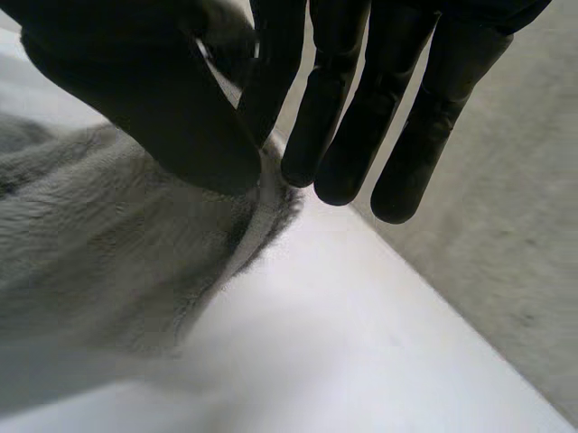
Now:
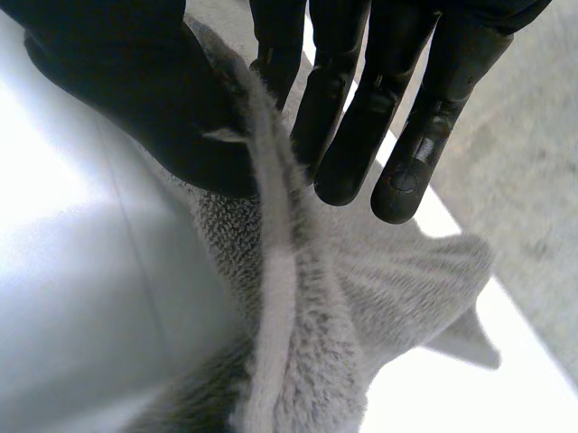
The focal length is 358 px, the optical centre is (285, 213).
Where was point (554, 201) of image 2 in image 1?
[525, 273]
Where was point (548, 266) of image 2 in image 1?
[536, 332]
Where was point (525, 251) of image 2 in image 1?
[512, 320]
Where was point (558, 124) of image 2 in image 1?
[509, 206]
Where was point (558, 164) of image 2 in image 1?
[519, 240]
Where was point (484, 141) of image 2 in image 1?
[452, 225]
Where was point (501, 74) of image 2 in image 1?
[452, 168]
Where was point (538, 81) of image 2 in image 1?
[484, 172]
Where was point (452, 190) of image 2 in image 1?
[435, 272]
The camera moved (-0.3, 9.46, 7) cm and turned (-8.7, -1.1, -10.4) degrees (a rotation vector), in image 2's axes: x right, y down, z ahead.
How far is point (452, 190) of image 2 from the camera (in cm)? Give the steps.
Match in image 1: (435, 272)
Lens distortion: small
Without the rotation = (435, 272) rotated by (8.7, 1.1, 10.4) degrees = (432, 244)
Disparity in y = 244 − 190 = 54 px
Pixels from centre = 244 − 213 = 31 px
Depth = (focal length × move down − pixels from centre × move ahead) / disparity = (358 × 9.46 − 31 × 7) / 54 = (3386.68 − 217) / 54 = 3169.68 / 54 = 58.7 cm
